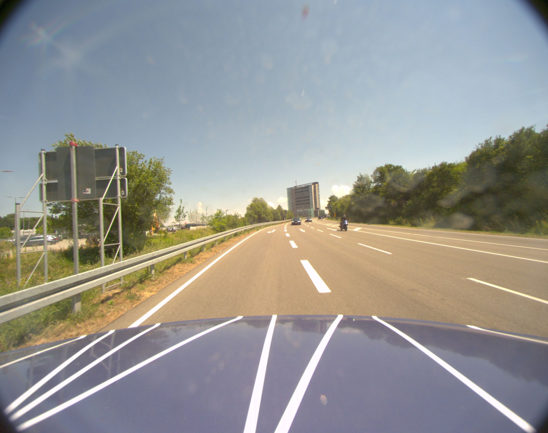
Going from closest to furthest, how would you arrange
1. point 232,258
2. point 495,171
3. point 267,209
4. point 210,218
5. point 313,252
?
point 232,258, point 313,252, point 495,171, point 210,218, point 267,209

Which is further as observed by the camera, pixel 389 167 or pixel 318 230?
pixel 389 167

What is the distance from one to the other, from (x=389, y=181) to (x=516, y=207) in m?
15.4

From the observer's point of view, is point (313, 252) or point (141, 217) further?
point (141, 217)

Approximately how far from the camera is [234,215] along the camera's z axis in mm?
46899

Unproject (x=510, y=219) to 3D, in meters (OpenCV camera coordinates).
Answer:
(18.70, 0.24, 15.28)

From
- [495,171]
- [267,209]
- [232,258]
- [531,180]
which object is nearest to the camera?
[232,258]

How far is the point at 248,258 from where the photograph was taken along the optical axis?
320 inches

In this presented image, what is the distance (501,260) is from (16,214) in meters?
13.7

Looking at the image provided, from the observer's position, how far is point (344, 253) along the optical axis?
844 centimetres

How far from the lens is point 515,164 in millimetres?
15242

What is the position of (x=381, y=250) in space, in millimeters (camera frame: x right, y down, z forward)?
(4916, 1556, 8833)

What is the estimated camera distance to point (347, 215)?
56736mm

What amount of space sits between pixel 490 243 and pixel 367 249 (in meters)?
6.88

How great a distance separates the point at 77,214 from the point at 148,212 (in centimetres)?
365

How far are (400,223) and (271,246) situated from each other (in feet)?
74.6

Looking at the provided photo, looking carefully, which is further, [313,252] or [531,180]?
[531,180]

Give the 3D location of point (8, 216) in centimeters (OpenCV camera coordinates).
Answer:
(-581, 0, 429)

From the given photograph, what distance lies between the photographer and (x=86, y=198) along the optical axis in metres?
3.19

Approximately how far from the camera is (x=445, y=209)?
63.4 ft

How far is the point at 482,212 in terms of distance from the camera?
1694 centimetres

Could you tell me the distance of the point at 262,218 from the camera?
72.2 m

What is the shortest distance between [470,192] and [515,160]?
388 centimetres
